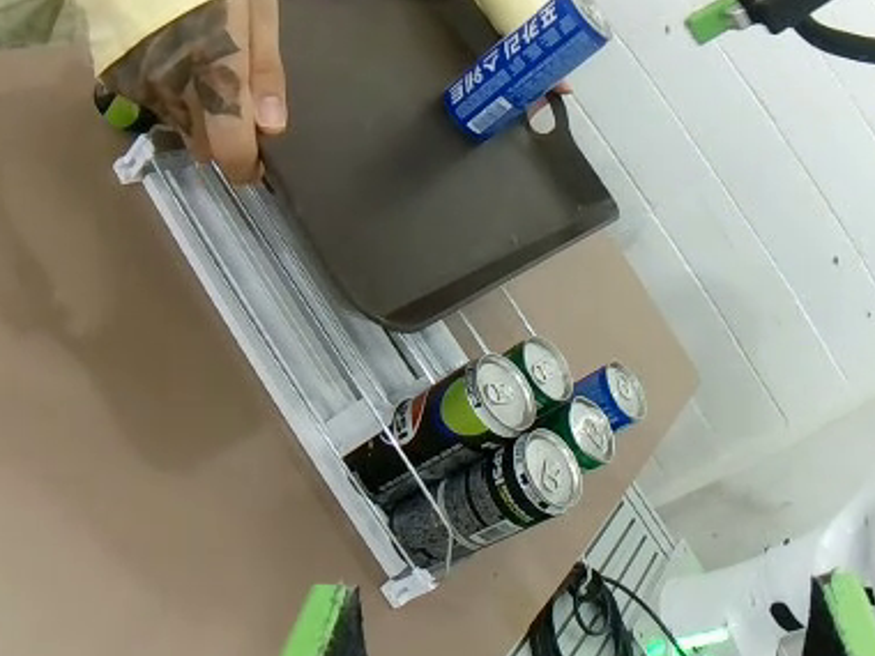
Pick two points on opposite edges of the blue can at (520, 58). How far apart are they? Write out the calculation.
Physical size ≈ 5.0 cm
Opposite edges: (504, 39), (548, 90)
Apparent size = √((548 − 504)² + (90 − 39)²) = 67 px
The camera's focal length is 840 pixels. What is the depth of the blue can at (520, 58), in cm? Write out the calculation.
Distance from the camera = focal length × physical size ÷ apparent size = 840 × 5.0 ÷ 67 = 62.7 cm
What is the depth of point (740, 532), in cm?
217.3
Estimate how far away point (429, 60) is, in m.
0.656
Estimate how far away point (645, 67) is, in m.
2.000
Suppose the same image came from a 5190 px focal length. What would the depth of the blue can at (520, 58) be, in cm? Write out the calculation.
Distance from the camera = focal length × physical size ÷ apparent size = 5190 × 5.0 ÷ 67 = 387.3 cm
